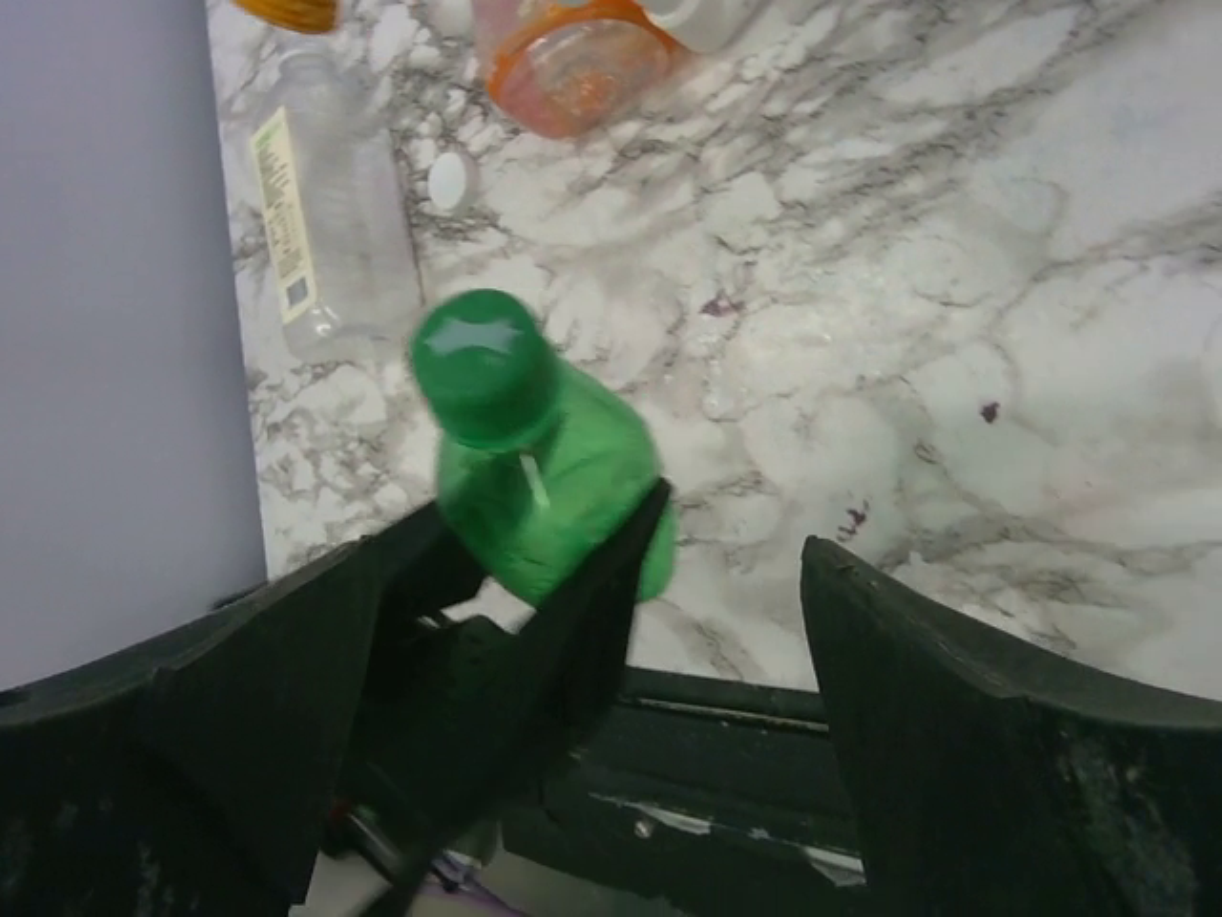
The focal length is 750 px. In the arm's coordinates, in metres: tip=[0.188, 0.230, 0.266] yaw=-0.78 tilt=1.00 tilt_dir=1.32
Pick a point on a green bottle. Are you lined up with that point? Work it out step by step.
Green bottle: at (545, 457)
Where the gripper would land, going straight down: (946, 476)
Gap right in the image ≈ -0.032 m
Gap up in the image ≈ 0.019 m
Image right, in the arm's axes = (cos(yaw), sin(yaw)) = (cos(-0.78), sin(-0.78)) = (0.711, -0.703)
Image up, in the arm's axes = (-sin(yaw), cos(yaw)) = (0.703, 0.711)
Move = gap right × image right + gap up × image up = -0.032 × (0.711, -0.703) + 0.019 × (0.703, 0.711) = (-0.009, 0.036) m
Target = tip + move = (0.188, 0.230) + (-0.009, 0.036) = (0.179, 0.266) m
Distance to move = √((-0.009)² + 0.036²) = 0.037 m
Lined up (within 0.02 m)? 0.037 ≥ 0.02, so no
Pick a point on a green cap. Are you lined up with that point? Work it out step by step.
Green cap: at (485, 367)
Where the gripper would land, going straight down: (946, 476)
Gap right in the image ≈ -0.020 m
Gap up in the image ≈ 0.040 m
Image right, in the arm's axes = (cos(yaw), sin(yaw)) = (cos(-0.78), sin(-0.78)) = (0.711, -0.703)
Image up, in the arm's axes = (-sin(yaw), cos(yaw)) = (0.703, 0.711)
Move = gap right × image right + gap up × image up = -0.020 × (0.711, -0.703) + 0.040 × (0.703, 0.711) = (0.014, 0.042) m
Target = tip + move = (0.188, 0.230) + (0.014, 0.042) = (0.202, 0.272) m
Distance to move = √(0.014² + 0.042²) = 0.044 m
Lined up (within 0.02 m)? 0.044 ≥ 0.02, so no
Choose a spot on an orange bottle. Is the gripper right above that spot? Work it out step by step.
Orange bottle: at (566, 65)
Where the gripper would land, going straight down: (946, 476)
Gap right in the image ≈ -0.173 m
Gap up in the image ≈ 0.215 m
Image right, in the arm's axes = (cos(yaw), sin(yaw)) = (cos(-0.78), sin(-0.78)) = (0.711, -0.703)
Image up, in the arm's axes = (-sin(yaw), cos(yaw)) = (0.703, 0.711)
Move = gap right × image right + gap up × image up = -0.173 × (0.711, -0.703) + 0.215 × (0.703, 0.711) = (0.028, 0.274) m
Target = tip + move = (0.188, 0.230) + (0.028, 0.274) = (0.216, 0.504) m
Distance to move = √(0.028² + 0.274²) = 0.275 m
Lined up (within 0.02 m)? 0.275 ≥ 0.02, so no
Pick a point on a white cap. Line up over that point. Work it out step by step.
White cap: at (451, 176)
Where the gripper would land, going straight down: (946, 476)
Gap right in the image ≈ -0.316 m
Gap up in the image ≈ 0.197 m
Image right, in the arm's axes = (cos(yaw), sin(yaw)) = (cos(-0.78), sin(-0.78)) = (0.711, -0.703)
Image up, in the arm's axes = (-sin(yaw), cos(yaw)) = (0.703, 0.711)
Move = gap right × image right + gap up × image up = -0.316 × (0.711, -0.703) + 0.197 × (0.703, 0.711) = (-0.086, 0.362) m
Target = tip + move = (0.188, 0.230) + (-0.086, 0.362) = (0.102, 0.592) m
Distance to move = √((-0.086)² + 0.362²) = 0.372 m
Already lined up (within 0.02 m)? 0.372 ≥ 0.02, so no
